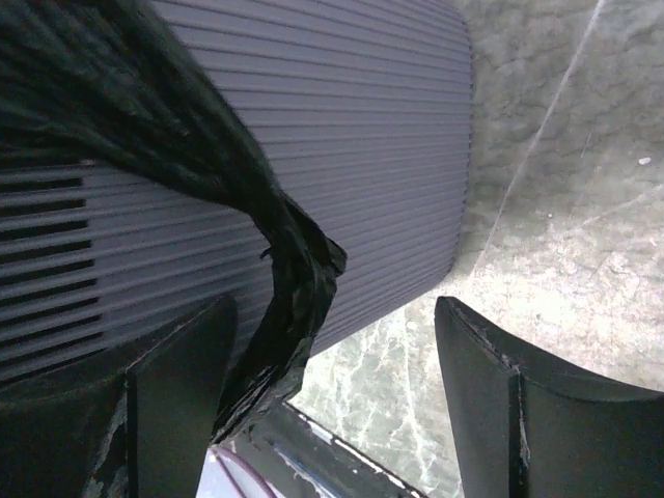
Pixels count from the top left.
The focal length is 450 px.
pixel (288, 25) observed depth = 6.1 inches
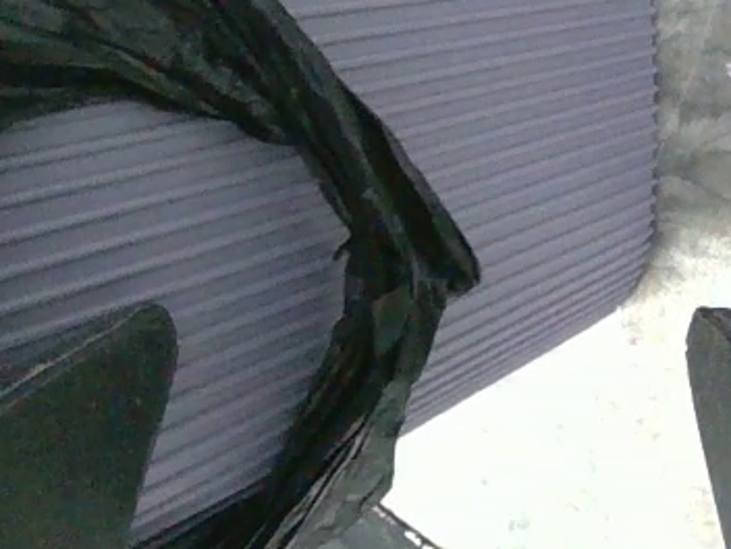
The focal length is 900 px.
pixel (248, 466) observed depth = 6.7 inches
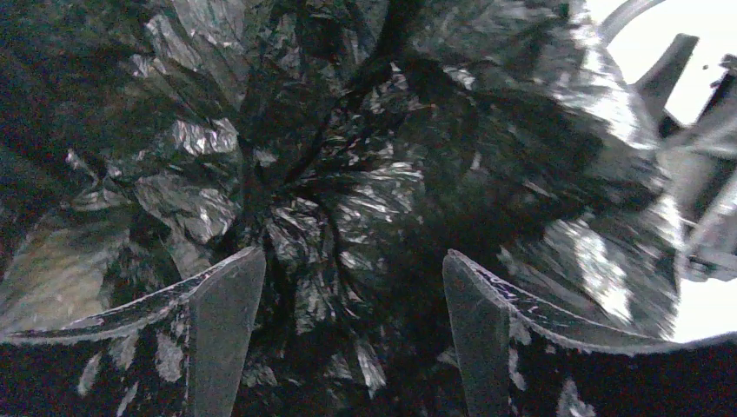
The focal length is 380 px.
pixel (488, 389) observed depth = 3.6 inches
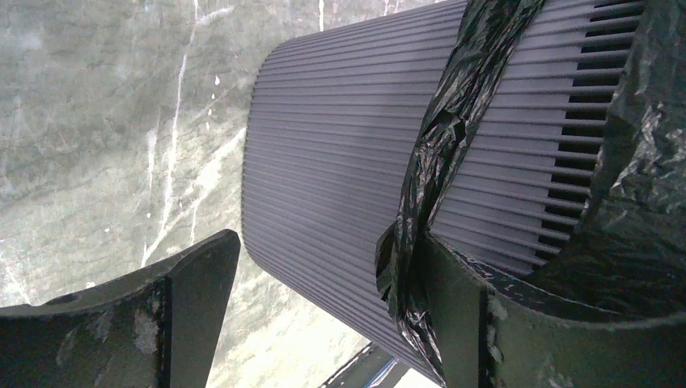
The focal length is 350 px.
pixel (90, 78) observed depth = 6.9 inches
